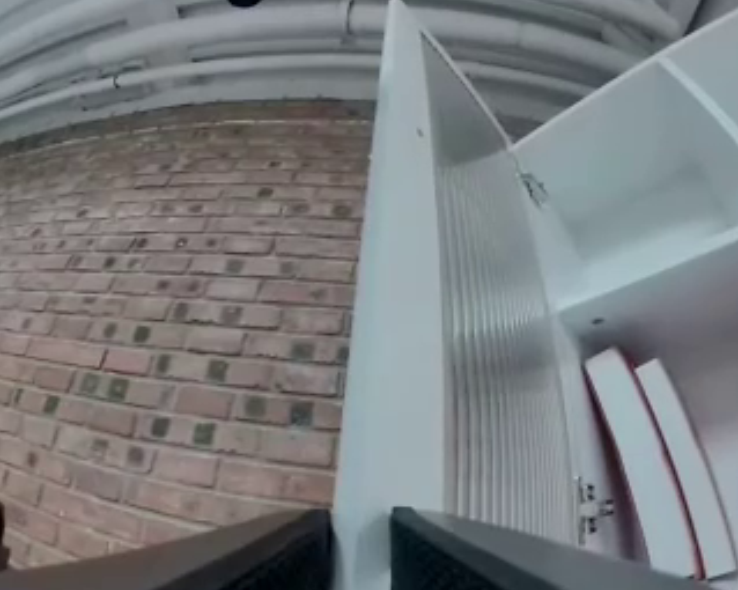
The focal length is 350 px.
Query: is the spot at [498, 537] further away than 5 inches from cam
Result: no
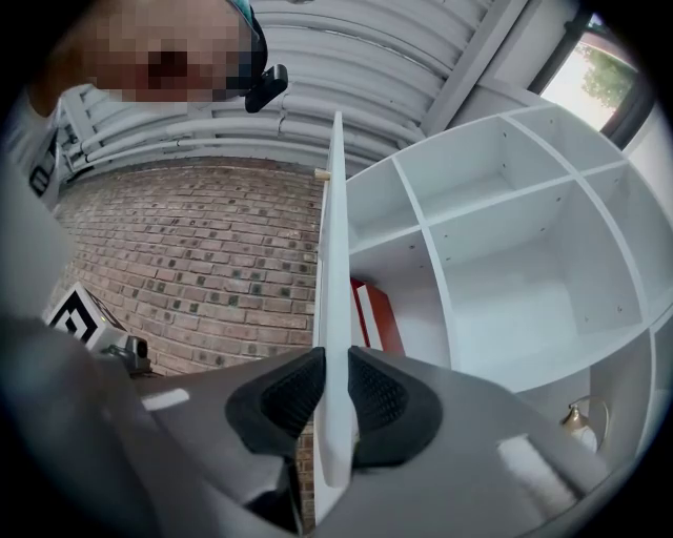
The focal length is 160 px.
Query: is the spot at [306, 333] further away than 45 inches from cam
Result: no
